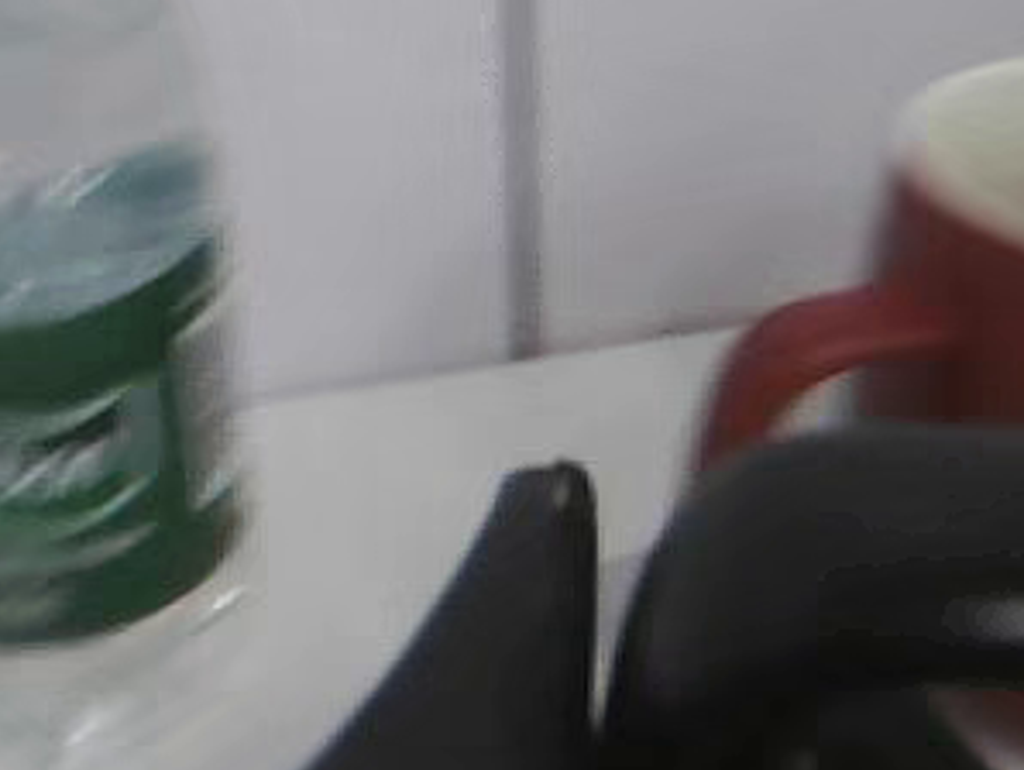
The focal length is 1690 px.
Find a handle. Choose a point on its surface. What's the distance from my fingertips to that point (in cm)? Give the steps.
Where the fingertips would meet: pixel (637, 637), depth ~ 12.0 cm
Handle: pixel (822, 335), depth ~ 24.3 cm
Ahead = object depth - fingertip depth = 24.3 - 12.0 = 12.3 cm
Right of the fingertips ~ 3.0 cm
Down from the fingertips ~ -0.7 cm
Straight-line distance = sqrt(ahead**2 + right**2 + down**2) = sqrt(12.3**2 + 3.0**2 + (-0.7)**2) = 12.7 cm
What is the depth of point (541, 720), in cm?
8.4
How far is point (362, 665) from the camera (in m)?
0.28
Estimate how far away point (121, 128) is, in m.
0.23
